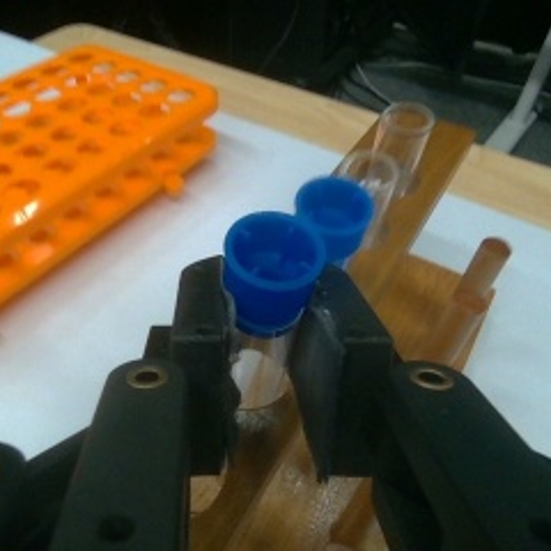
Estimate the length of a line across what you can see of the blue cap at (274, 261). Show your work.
True size ≈ 1.9 cm
Opposite edges: (270, 337), (277, 213)
Apparent size = √((277 - 270)² + (337 - 213)²) = 124 px
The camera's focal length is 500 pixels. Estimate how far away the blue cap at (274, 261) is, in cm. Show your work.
Depth = focal length · true size / apparent size = 500 · 1.9 / 124 = 7.7 cm
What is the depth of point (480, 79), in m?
1.702
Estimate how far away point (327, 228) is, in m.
0.090
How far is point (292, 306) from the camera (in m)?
0.073
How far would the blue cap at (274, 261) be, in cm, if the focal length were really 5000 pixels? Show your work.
Depth = focal length · true size / apparent size = 5000 · 1.9 / 124 = 76.6 cm
